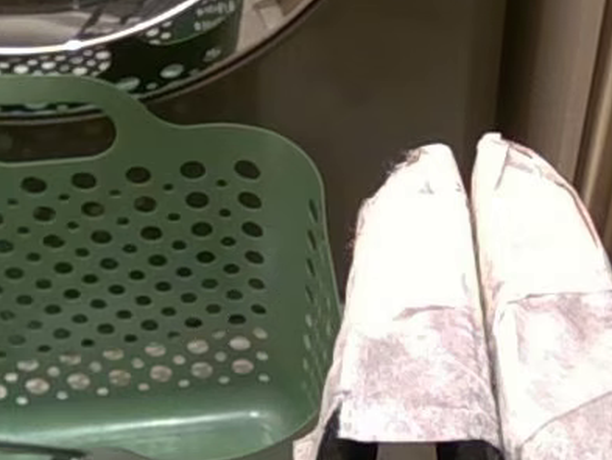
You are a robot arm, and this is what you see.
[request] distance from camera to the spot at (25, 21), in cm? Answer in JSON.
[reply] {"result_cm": 68.8}
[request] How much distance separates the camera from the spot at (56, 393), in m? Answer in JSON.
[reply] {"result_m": 0.892}
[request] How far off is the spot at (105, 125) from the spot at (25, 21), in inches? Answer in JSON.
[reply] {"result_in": 3.4}
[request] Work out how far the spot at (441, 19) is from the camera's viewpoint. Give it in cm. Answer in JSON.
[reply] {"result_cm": 76.5}
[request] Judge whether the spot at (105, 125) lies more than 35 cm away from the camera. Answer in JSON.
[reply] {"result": true}
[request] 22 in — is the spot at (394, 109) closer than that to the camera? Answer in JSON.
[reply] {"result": false}
